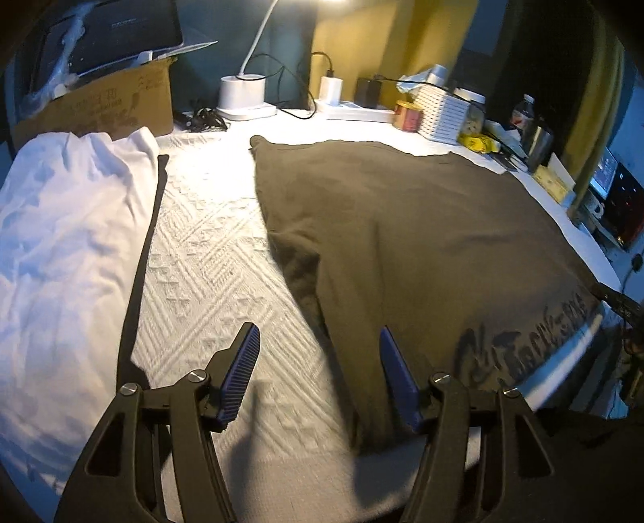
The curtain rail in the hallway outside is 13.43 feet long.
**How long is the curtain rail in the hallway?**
13.43 feet

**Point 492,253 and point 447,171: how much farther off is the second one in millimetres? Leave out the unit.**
108

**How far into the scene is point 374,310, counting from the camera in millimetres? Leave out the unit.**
150

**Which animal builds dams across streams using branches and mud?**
The beaver

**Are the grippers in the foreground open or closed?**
Open

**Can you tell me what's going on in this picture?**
Two black grippers reach over a table with a white textured cover, where a dark olive-brown garment and a white one are laid out, with a box, a basket and assorted items along the back.

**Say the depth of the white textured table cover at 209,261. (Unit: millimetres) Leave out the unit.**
167

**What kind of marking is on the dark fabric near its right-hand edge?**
Black handwriting-style lettering

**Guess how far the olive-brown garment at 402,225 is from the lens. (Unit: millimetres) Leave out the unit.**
207

